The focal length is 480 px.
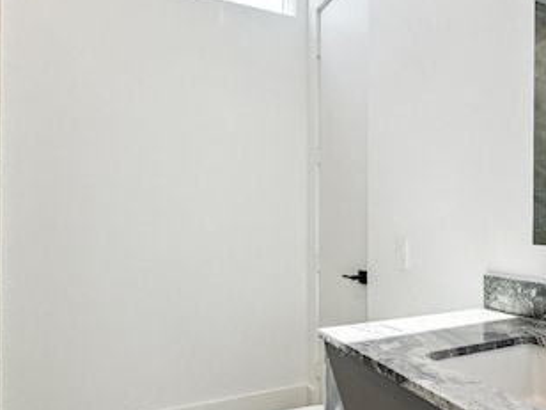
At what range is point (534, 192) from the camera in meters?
1.28

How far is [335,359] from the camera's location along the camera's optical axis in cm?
120

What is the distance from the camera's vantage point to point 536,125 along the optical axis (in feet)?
4.22

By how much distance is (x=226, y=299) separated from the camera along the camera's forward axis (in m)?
2.73

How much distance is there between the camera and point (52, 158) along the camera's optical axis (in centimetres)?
247

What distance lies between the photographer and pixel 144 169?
2606 millimetres

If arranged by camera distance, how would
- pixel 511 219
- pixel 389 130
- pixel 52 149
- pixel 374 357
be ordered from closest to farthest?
1. pixel 374 357
2. pixel 511 219
3. pixel 389 130
4. pixel 52 149

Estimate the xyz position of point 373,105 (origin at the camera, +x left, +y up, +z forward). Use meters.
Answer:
(-0.47, 0.45, 2.18)

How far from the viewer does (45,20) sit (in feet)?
8.14

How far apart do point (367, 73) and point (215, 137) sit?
926 millimetres

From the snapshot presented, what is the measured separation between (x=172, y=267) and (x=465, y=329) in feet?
5.77

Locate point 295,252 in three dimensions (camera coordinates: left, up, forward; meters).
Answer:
(-0.15, -0.29, 2.88)

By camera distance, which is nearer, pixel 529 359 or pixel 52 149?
pixel 529 359

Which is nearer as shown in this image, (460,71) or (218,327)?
(460,71)

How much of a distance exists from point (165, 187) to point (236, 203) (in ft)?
1.26

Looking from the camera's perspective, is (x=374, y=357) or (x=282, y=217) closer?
(x=374, y=357)

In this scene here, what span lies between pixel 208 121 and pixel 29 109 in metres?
0.81

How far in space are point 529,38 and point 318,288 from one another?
5.93 feet

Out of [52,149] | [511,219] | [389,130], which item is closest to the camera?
[511,219]

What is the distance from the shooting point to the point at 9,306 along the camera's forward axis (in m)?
2.39

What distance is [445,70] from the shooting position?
1680mm

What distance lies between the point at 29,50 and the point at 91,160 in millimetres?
545

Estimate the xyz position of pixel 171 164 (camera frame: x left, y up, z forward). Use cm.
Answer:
(50, 20, 265)
